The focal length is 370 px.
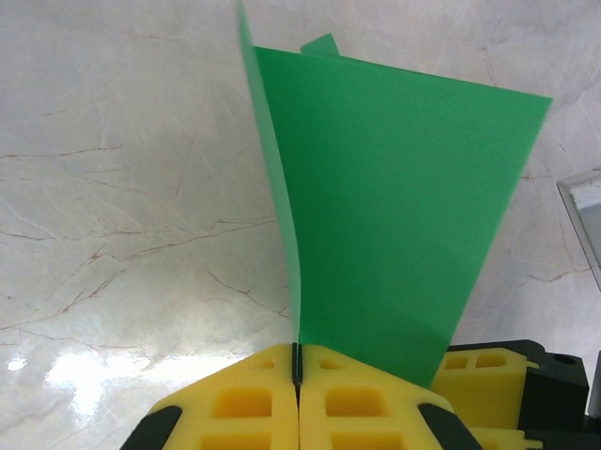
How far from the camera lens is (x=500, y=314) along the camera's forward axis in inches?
6.59

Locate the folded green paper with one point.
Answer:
[394,206]

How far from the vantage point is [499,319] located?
0.550ft

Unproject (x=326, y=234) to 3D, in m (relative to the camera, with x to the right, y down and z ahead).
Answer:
(0.012, 0.003, 0.137)

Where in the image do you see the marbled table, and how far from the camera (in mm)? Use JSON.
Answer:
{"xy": [113, 187], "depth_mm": 112}

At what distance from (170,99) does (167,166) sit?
0.067ft

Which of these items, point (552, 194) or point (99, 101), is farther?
point (552, 194)

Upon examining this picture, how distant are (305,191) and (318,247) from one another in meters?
0.022

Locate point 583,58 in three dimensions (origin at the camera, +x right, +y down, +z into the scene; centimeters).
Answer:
(12.6, -7.4, 16.0)

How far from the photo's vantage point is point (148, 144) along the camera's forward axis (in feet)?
0.371

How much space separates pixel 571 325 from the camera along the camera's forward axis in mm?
183

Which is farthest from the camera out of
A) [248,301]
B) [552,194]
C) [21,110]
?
[552,194]

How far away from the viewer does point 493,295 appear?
165 millimetres

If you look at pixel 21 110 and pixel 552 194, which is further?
pixel 552 194

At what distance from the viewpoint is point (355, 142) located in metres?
0.134

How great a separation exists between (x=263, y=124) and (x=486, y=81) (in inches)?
3.68

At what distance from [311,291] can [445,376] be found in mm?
56

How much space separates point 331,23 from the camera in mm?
125

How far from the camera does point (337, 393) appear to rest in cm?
6.9
